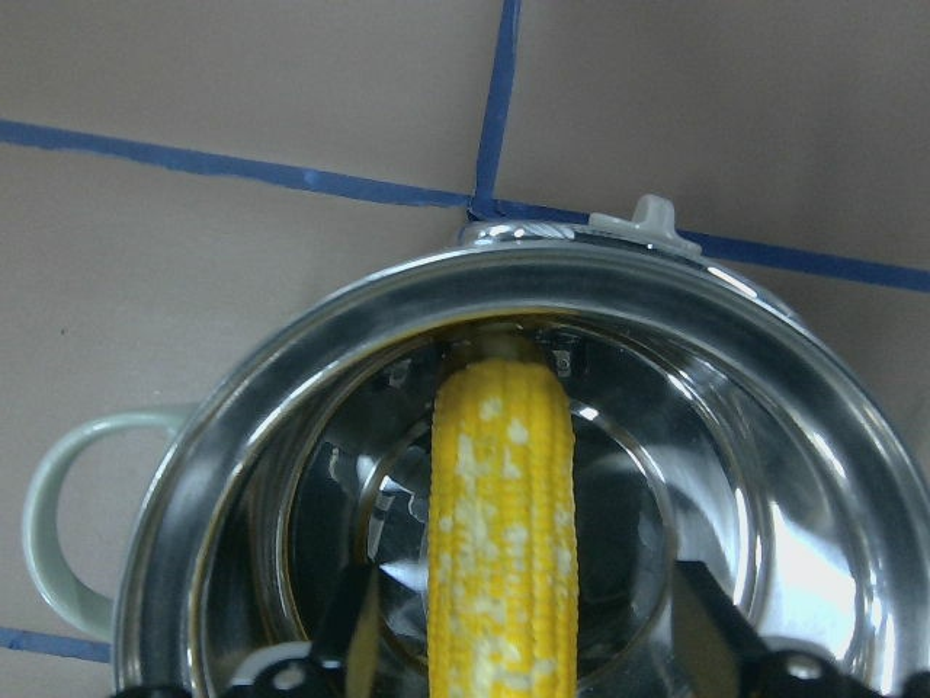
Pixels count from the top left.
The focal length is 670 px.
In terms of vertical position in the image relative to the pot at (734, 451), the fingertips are further down.
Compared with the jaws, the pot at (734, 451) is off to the right.
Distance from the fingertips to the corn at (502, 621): 63 mm.
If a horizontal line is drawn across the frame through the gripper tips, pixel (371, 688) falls below it.
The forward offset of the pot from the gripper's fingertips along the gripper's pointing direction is 89 mm.
